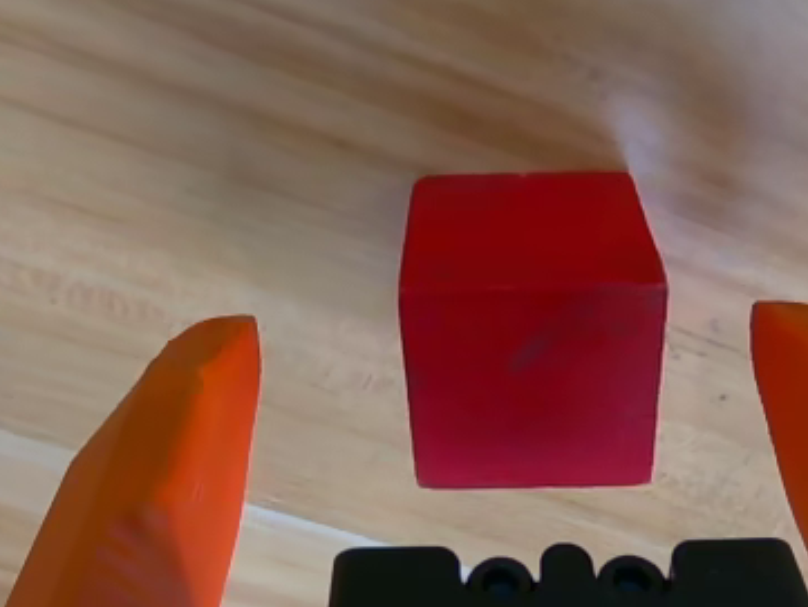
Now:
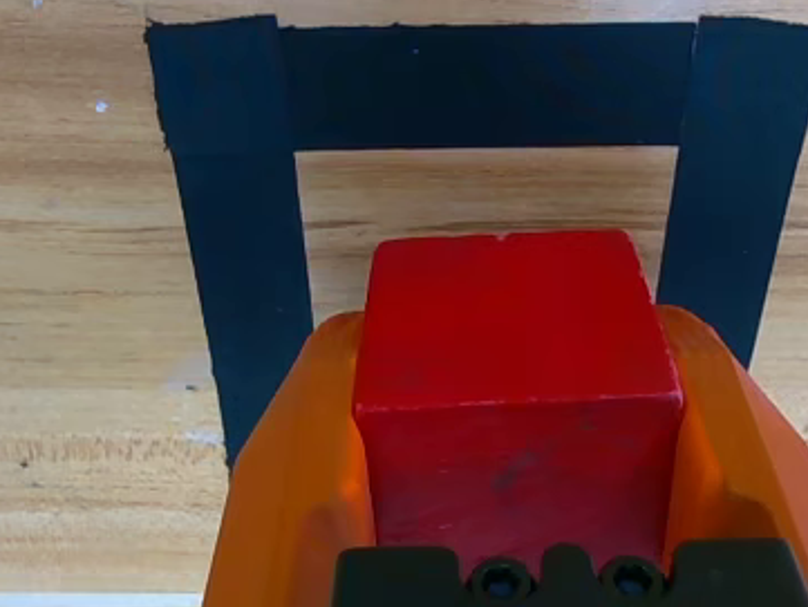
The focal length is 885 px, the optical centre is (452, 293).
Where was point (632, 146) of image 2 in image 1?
out of view
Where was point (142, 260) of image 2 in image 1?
out of view
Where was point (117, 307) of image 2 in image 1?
out of view
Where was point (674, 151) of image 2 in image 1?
out of view
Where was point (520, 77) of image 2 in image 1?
out of view
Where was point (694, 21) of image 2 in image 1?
out of view
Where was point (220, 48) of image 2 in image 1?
out of view
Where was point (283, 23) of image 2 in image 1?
out of view
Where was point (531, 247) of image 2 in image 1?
moved
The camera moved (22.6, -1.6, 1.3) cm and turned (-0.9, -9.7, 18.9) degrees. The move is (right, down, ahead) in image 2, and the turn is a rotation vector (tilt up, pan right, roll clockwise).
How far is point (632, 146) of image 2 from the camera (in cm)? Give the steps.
Match in image 1: out of view, so can't triangulate
Estimated depth ≈ 14.2 cm
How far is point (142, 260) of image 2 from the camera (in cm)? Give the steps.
Match in image 1: out of view, so can't triangulate
Estimated depth ≈ 15.3 cm
